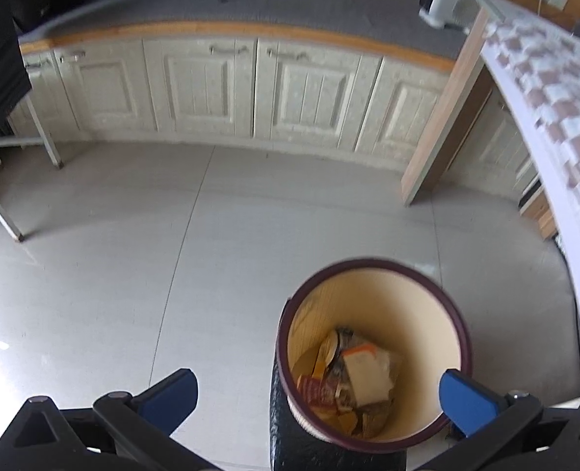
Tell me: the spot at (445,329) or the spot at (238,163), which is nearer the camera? spot at (445,329)
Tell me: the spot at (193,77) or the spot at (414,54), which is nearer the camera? spot at (414,54)
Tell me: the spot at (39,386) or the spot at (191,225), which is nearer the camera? spot at (39,386)
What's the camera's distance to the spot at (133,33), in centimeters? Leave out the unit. 85.6
